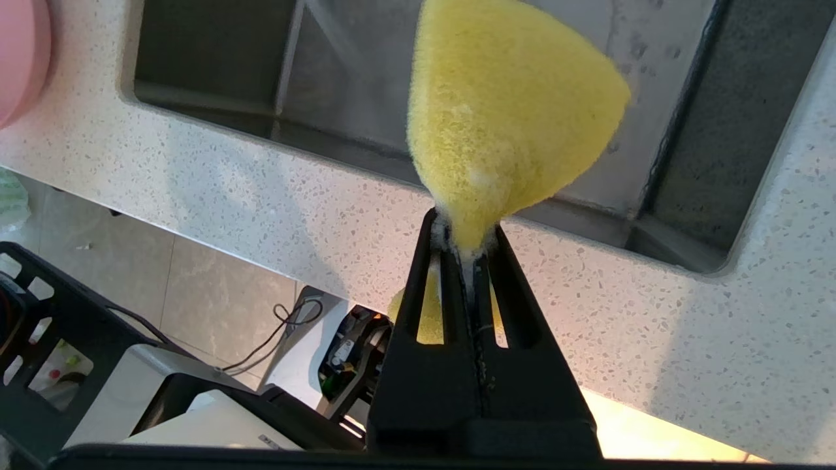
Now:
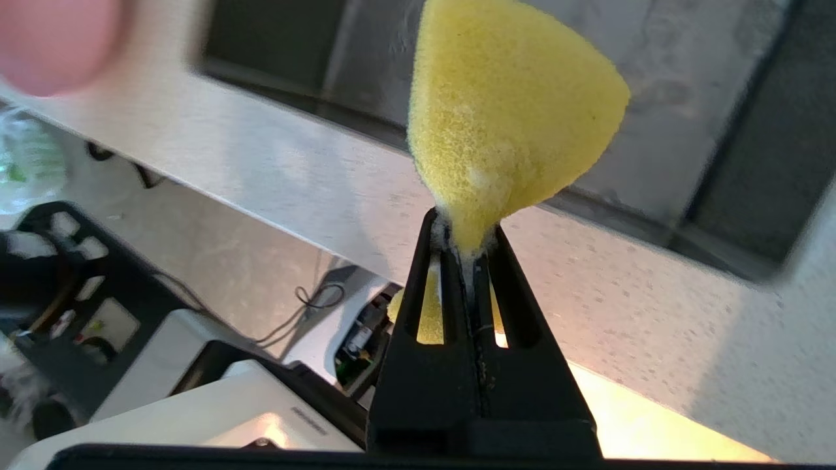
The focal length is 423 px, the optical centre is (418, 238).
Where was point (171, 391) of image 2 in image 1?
[132, 431]
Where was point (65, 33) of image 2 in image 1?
out of view
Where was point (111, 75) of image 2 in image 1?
[43, 108]
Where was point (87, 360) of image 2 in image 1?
[48, 406]
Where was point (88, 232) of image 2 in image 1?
[32, 272]
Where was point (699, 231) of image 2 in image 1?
[656, 223]
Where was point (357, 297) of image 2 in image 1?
[336, 310]
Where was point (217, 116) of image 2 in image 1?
[156, 144]
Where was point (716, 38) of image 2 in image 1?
[657, 31]
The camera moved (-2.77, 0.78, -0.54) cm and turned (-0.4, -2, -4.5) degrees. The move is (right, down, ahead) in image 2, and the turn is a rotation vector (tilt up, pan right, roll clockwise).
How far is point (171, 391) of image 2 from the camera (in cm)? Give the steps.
Match in image 1: (132, 431)
Lens distortion: small
With the camera's turn undone = (132, 431) rotated by (0.4, 2, 4.5) degrees = (140, 401)
Disparity in x = 140 - 171 = -31 px
Pixels from centre = 140 - 418 = -278 px
Depth = (focal length · move right - pixels from centre · move ahead) / disparity = (423 · (-2.77) - (-278) · (-0.54)) / (-31) = (-1171.71 - 150.12) / (-31) = -1321.83 / (-31) = 42.6 cm
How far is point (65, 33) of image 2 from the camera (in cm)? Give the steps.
Match in image 1: out of view, so can't triangulate
Depth ≈ 42.0 cm
